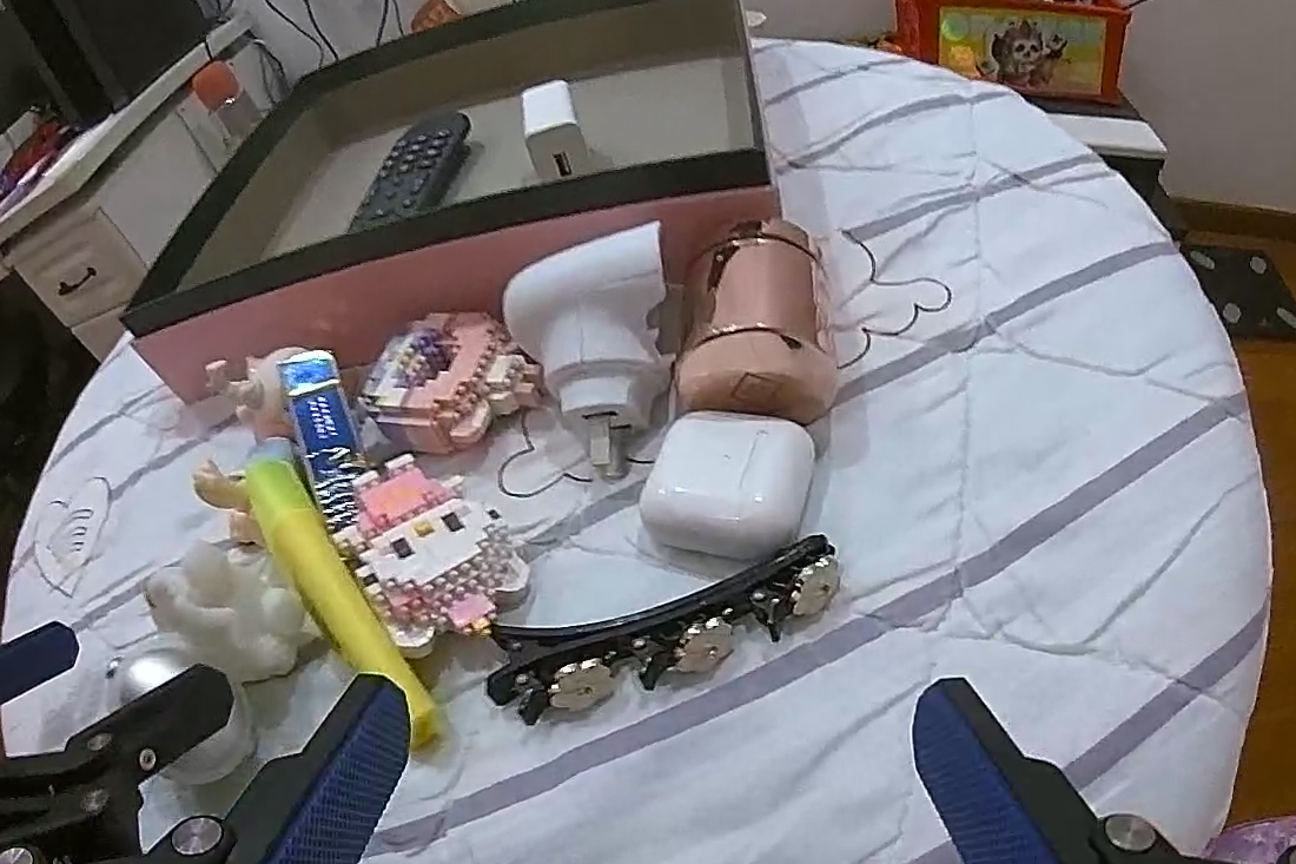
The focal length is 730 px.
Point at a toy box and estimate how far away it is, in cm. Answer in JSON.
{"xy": [1007, 35], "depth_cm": 76.5}
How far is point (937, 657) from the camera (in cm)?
16.4
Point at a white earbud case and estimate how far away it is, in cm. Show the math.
Pixel: (731, 483)
Edge pixels: (651, 468), (807, 501)
Size in pixels = √((807 - 651)² + (501 - 468)²) = 159 px
Actual size ≈ 4.2 cm
Distance from the camera = focal length · actual size / size in pixels = 730 · 4.2 / 159 = 19.3 cm
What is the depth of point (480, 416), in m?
0.226
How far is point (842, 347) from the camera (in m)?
0.225
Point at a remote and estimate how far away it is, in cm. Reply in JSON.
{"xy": [418, 171], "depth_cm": 32.0}
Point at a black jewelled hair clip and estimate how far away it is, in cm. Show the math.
Pixel: (672, 642)
Edge pixels: (484, 683), (838, 585)
Size in pixels = √((838 - 484)² + (683 - 585)²) = 367 px
Actual size ≈ 9.2 cm
Distance from the camera = focal length · actual size / size in pixels = 730 · 9.2 / 367 = 18.3 cm
